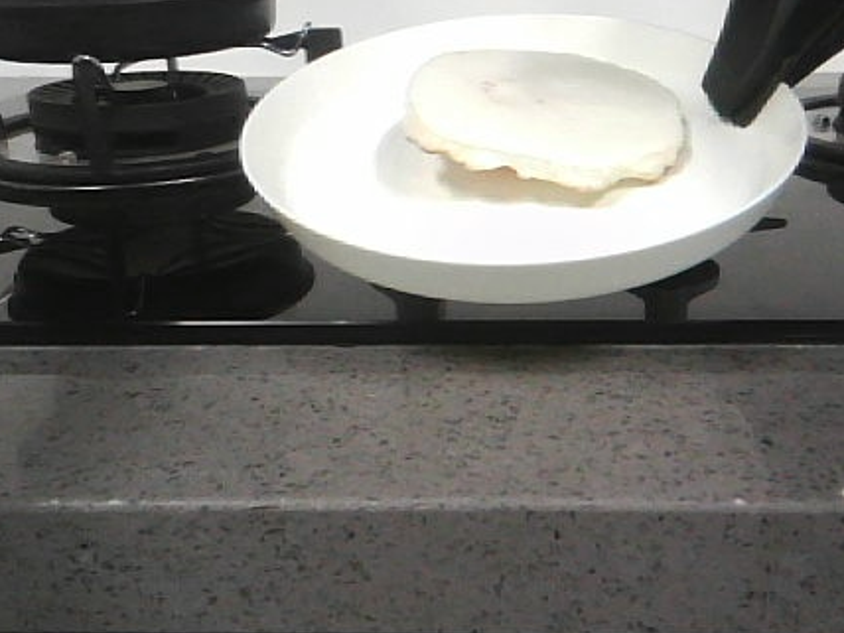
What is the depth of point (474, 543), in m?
0.236
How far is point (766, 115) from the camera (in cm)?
33.5
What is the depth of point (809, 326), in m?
0.310
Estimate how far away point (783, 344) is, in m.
0.308
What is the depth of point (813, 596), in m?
0.240
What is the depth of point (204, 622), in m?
0.246
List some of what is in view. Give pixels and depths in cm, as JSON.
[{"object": "black pan with green handle", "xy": [81, 16], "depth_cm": 42.9}, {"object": "fried egg", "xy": [584, 109], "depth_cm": 53.6}, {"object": "white round plate", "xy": [523, 158], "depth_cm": 29.7}]
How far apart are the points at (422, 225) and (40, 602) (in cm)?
14.8
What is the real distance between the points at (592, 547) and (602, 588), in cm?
1.3
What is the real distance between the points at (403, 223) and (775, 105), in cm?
13.4
